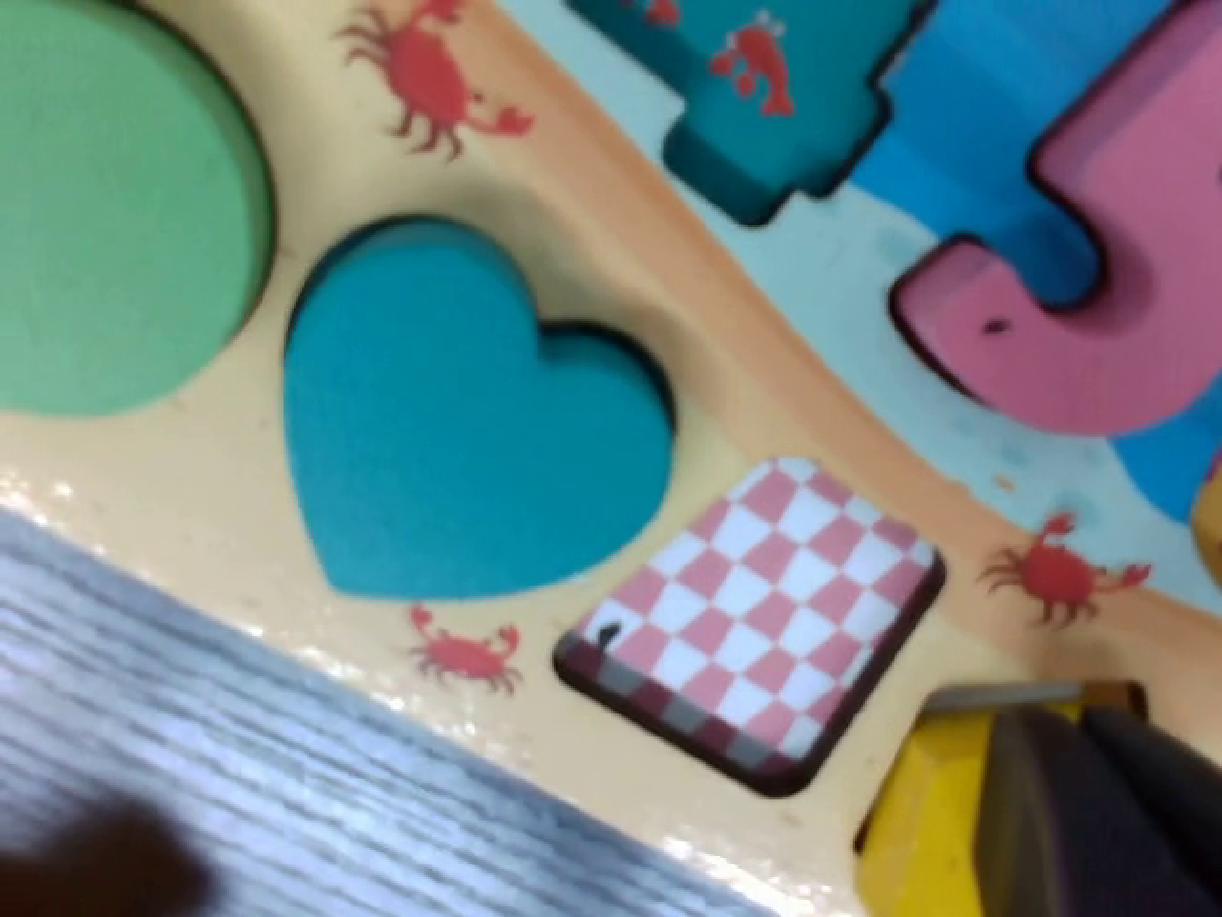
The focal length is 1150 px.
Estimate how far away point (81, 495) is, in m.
0.10
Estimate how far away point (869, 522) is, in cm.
11.2
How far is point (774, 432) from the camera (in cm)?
10.3
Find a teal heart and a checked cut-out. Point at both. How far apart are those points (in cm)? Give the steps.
Teal heart: at (449, 449), depth ≈ 9.5 cm
Checked cut-out: at (764, 619), depth ≈ 11.6 cm
Difference across the image ≈ 3.3 cm
Depth difference = 11.6 − 9.5 = 2.1 cm
Straight-line distance = √(difference across the image² + depth difference²) = √(3.3² + 2.1²) = 3.9 cm
